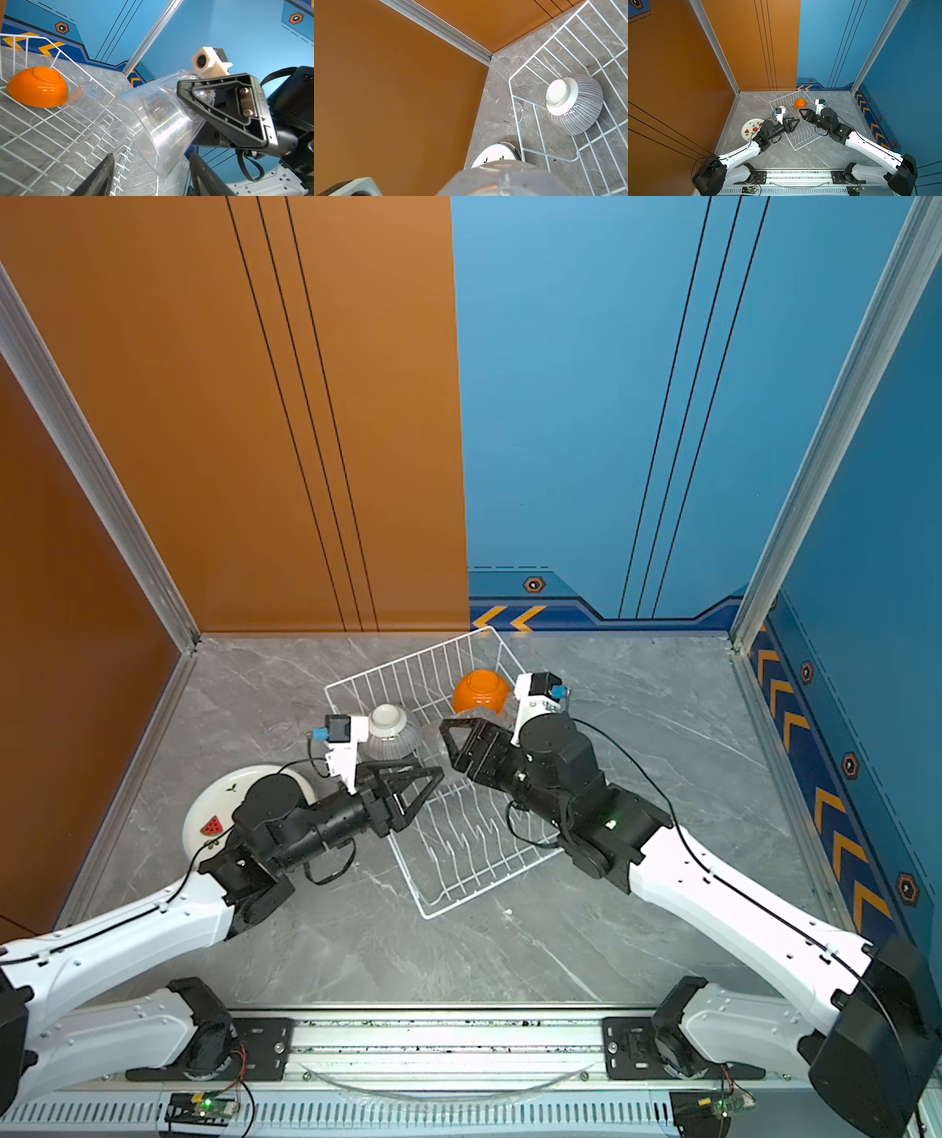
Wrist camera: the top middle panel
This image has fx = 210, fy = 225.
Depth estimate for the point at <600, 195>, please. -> around 301 mm
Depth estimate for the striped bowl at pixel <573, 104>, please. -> around 326 mm
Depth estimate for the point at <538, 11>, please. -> around 612 mm
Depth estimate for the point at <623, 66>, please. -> around 341 mm
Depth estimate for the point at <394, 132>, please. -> around 690 mm
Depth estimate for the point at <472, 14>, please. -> around 714 mm
